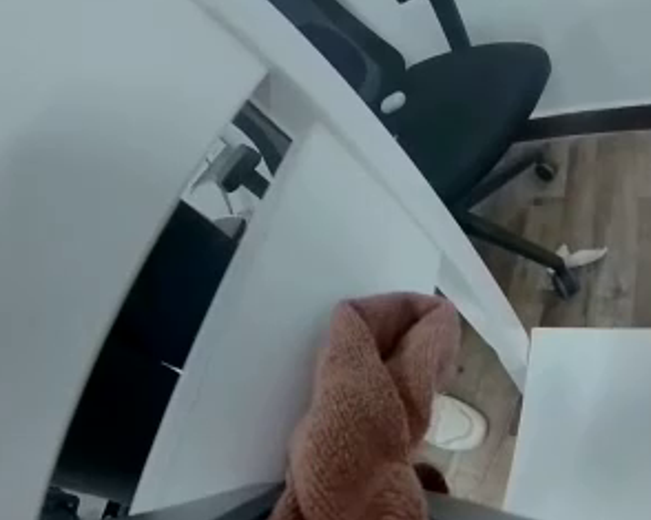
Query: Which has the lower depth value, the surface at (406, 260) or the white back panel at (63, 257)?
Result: The white back panel at (63, 257)
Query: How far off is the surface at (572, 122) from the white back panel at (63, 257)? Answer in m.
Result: Around 1.211 m
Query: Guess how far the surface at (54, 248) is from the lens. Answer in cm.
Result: Around 6.9 cm
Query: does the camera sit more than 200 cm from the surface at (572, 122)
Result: Nope
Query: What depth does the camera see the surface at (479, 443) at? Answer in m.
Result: Around 0.612 m
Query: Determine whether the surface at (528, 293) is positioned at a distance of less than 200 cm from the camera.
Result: Yep
